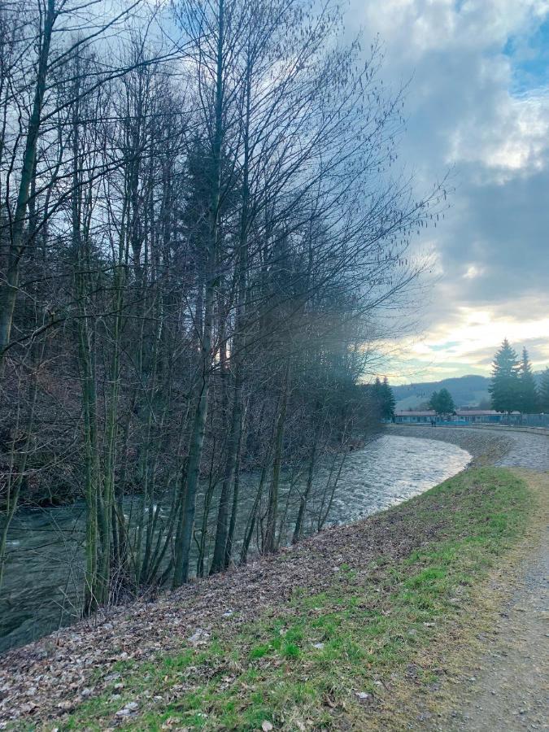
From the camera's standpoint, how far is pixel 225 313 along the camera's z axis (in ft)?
25.5

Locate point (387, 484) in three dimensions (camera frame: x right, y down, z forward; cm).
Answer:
(587, 615, 2239)

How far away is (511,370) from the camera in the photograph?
7038cm

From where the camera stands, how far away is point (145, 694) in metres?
4.06

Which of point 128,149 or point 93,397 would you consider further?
point 93,397

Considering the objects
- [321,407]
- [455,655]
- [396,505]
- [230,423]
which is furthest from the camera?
[396,505]

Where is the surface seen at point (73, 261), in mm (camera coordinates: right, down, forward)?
(-2632, -1369, 5645)

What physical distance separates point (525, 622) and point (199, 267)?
6.38 meters

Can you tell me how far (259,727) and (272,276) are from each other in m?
6.80

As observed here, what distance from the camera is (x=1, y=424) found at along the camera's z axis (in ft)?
25.5

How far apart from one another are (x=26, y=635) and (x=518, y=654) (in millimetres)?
7972

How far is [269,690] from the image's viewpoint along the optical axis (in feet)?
11.9

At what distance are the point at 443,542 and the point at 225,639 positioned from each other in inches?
190

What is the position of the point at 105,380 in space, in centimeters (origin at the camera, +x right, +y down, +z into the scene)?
(-331, 28, 843)

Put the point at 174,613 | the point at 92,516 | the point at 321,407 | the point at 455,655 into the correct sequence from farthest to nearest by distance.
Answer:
the point at 321,407
the point at 92,516
the point at 174,613
the point at 455,655

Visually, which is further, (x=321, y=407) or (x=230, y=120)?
(x=321, y=407)

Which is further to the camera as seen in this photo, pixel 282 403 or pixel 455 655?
pixel 282 403

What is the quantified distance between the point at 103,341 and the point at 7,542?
708 centimetres

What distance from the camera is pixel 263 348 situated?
9711mm

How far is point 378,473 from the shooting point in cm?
2592

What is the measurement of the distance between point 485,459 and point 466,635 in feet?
88.8

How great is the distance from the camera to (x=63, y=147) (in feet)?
16.1

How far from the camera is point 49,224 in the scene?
195 inches
